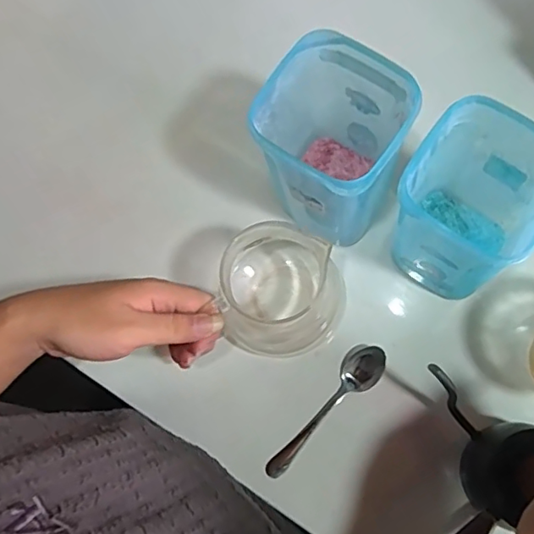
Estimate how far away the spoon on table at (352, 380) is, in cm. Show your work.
Opposite edges: (375, 345), (278, 478)
Actual size ~ 13.9 cm
Size in the image = sqrt((375 - 278)**2 + (478 - 345)**2) = 165 px
Focal length ~ 550 px
Distance from the camera = focal length * actual size / size in the image = 550 * 13.9 / 165 = 46.3 cm
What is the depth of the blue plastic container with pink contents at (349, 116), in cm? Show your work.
Opposite edges: (379, 53), (295, 224)
Actual size ~ 15.0 cm
Size in the image = sqrt((379 - 295)**2 + (224 - 53)**2) = 191 px
Distance from the camera = focal length * actual size / size in the image = 550 * 15.0 / 191 = 43.2 cm
